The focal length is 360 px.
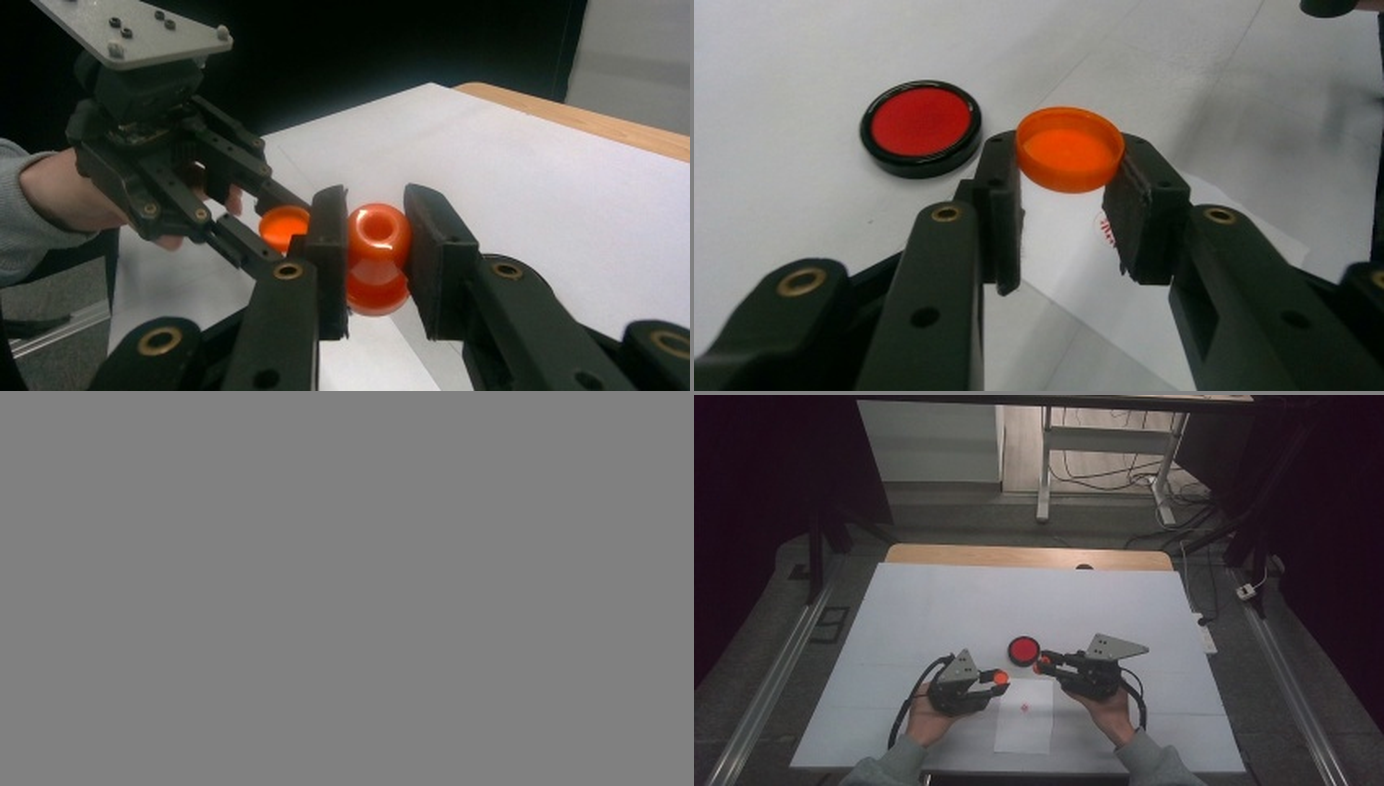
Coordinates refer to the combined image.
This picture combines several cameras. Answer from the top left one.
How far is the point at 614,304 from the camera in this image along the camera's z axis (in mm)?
219

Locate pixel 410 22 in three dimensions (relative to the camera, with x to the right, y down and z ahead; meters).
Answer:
(0.150, -0.391, 0.797)

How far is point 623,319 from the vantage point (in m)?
0.21

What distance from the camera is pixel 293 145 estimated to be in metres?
0.48

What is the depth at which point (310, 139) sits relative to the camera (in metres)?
0.48

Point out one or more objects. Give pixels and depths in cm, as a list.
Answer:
- cap (280, 225): 17.7 cm

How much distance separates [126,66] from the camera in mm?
137

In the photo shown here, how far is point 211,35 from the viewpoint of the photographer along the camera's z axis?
0.545 ft

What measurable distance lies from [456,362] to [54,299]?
60.63 inches

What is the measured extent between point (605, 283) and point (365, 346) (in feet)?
0.54

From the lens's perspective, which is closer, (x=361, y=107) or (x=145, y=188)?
(x=145, y=188)

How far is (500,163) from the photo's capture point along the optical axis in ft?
1.21

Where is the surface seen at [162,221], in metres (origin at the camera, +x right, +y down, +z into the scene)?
(-0.086, 0.013, 0.166)

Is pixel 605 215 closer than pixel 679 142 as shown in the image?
Yes

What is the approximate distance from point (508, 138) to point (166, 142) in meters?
0.37

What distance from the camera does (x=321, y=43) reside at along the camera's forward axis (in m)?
0.72

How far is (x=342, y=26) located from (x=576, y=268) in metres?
0.64
